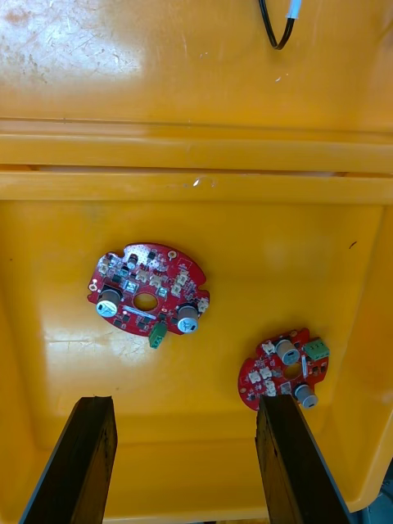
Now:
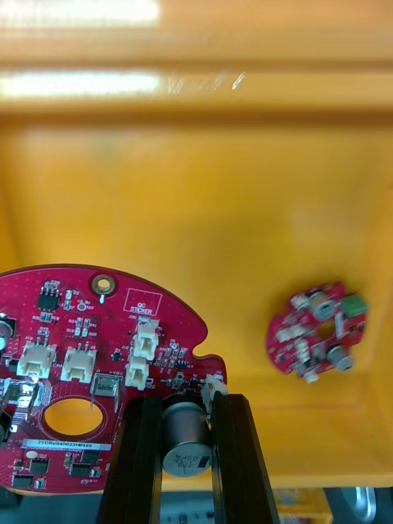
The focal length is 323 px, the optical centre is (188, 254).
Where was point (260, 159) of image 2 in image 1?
[235, 224]
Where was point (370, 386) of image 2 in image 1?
[332, 419]
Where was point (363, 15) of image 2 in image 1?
[323, 112]
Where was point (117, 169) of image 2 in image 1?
[105, 230]
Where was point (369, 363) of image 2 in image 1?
[331, 398]
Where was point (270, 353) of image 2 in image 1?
[242, 392]
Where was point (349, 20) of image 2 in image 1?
[311, 115]
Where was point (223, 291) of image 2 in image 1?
[200, 336]
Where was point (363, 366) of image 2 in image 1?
[325, 401]
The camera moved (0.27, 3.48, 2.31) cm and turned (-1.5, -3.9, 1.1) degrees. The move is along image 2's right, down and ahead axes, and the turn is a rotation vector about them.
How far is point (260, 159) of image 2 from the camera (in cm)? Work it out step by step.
Match in image 1: (235, 224)
Lens distortion: small
Corrected for the turn = (235, 224) rotated by (1.5, 3.9, -1.1) degrees = (257, 214)
Disparity in y = 214 - 159 = 55 px
Pixels from centre = 214 - 254 = -40 px
Depth = (focal length * move down - pixels from centre * move ahead) / disparity = (323 * 3.48 - (-40) * 2.31) / 55 = (1124.04 - (-92.4)) / 55 = 1216.44 / 55 = 22.1 cm
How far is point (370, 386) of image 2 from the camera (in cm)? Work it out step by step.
Match in image 1: (332, 419)
Lens distortion: small
Corrected for the turn = (332, 419) rotated by (1.5, 3.9, -1.1) degrees = (360, 411)
Disparity in y = 411 - 386 = 25 px
Pixels from centre = 411 - 254 = 157 px
Depth = (focal length * move down - pixels from centre * move ahead) / disparity = (323 * 3.48 - 157 * 2.31) / 25 = (1124.04 - 362.67) / 25 = 761.37 / 25 = 30.5 cm
